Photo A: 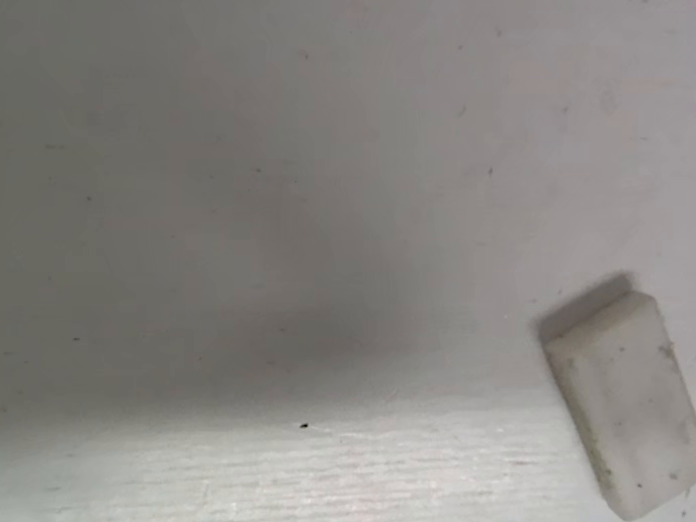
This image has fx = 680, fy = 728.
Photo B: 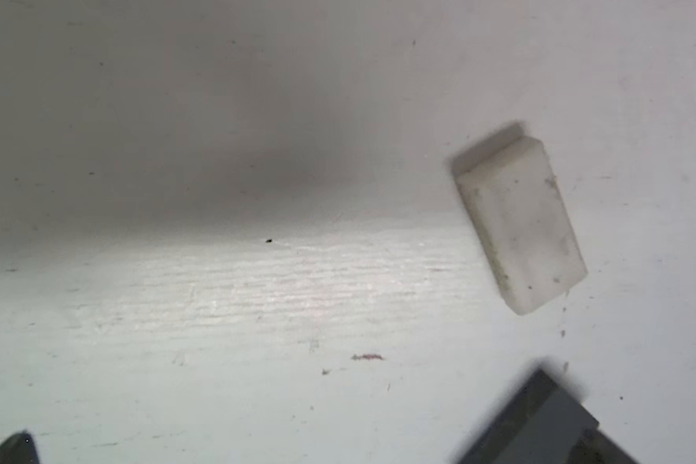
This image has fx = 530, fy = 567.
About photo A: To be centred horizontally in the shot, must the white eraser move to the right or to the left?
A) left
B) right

A

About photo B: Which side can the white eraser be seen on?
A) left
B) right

B

